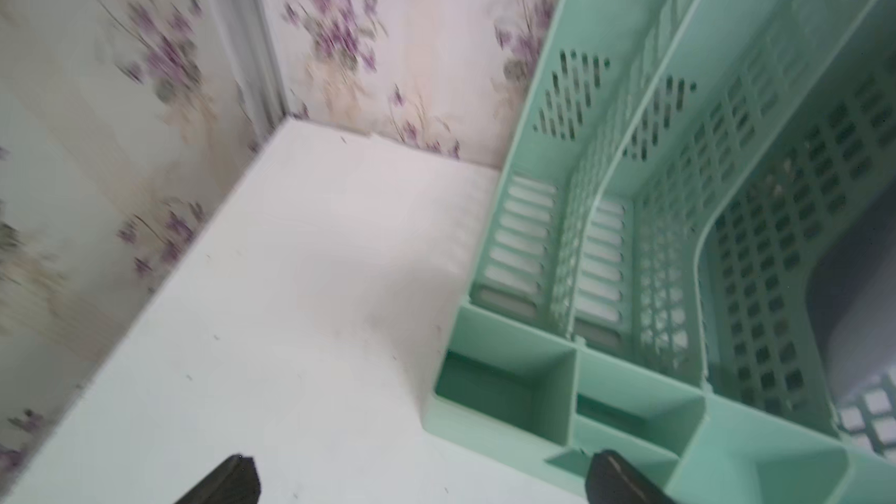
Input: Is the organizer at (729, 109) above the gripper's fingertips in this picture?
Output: yes
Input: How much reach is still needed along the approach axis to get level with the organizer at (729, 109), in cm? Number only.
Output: 25.5
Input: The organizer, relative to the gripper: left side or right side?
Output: right
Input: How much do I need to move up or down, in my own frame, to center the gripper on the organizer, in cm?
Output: up: 6.8
